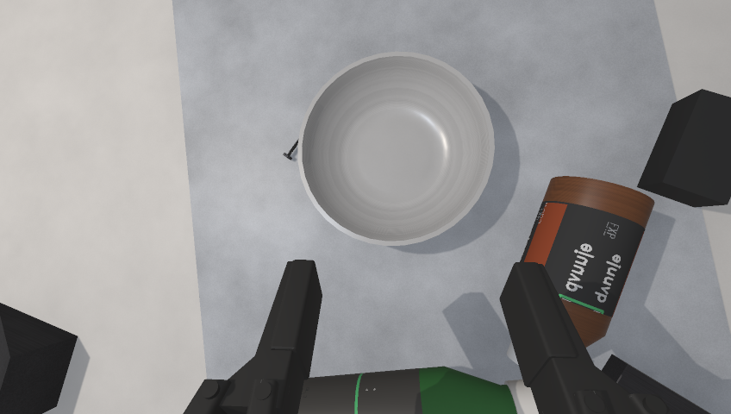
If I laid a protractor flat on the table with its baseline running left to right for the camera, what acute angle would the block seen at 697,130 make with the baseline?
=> ~67 deg
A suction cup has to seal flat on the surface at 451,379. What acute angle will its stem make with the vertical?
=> ~74 deg
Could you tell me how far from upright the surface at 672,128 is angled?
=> ~0 deg
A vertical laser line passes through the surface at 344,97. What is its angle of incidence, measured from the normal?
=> ~50 deg
